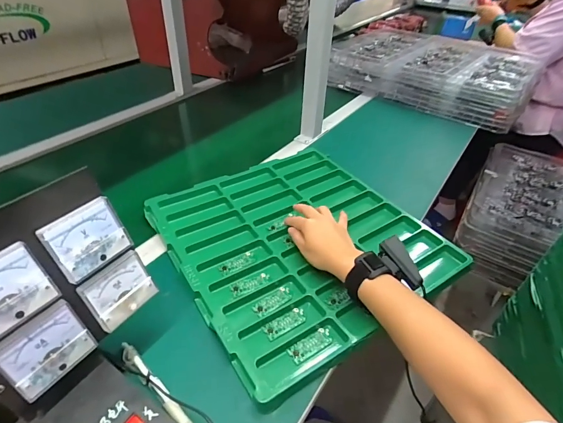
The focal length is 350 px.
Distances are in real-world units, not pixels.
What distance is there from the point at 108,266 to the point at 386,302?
293 mm

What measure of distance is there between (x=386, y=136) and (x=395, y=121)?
0.308 ft

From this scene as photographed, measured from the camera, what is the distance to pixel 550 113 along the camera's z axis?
4.404 feet

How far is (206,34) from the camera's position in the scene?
3.531 ft

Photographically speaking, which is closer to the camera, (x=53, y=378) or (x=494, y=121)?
(x=53, y=378)

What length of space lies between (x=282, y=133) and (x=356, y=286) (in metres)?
0.678

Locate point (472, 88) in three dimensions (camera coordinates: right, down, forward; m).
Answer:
(0.502, -0.322, 0.912)

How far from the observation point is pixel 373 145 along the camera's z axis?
862 mm

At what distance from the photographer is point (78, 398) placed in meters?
0.323

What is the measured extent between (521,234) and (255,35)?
4.004ft

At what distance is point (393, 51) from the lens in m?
1.115

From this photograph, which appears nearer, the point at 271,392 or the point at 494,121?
the point at 271,392

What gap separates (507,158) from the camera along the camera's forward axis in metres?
1.049

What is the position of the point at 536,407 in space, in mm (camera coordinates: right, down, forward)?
(208, 159, 283)

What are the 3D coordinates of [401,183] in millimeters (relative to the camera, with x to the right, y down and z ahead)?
(254, -58, 734)

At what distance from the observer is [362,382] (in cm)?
98.9

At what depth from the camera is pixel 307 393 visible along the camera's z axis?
1.253ft

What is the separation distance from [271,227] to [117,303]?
0.282 metres

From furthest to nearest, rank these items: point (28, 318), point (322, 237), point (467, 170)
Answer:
point (467, 170) → point (322, 237) → point (28, 318)

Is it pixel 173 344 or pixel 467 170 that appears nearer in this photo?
pixel 173 344

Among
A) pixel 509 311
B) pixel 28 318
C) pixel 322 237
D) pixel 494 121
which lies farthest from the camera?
pixel 494 121

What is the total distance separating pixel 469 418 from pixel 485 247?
0.635m

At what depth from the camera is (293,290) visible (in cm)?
48.9
